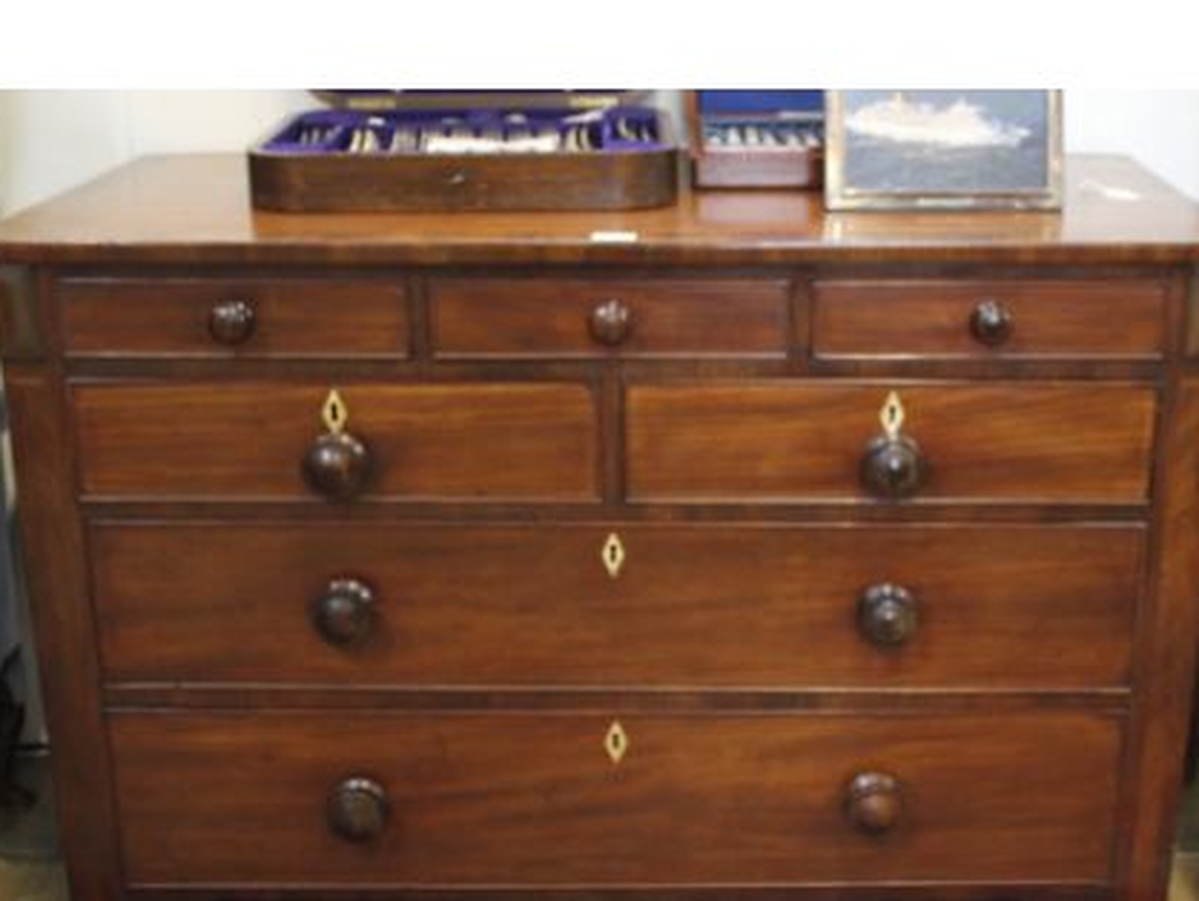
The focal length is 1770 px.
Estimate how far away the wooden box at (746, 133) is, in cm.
211.5
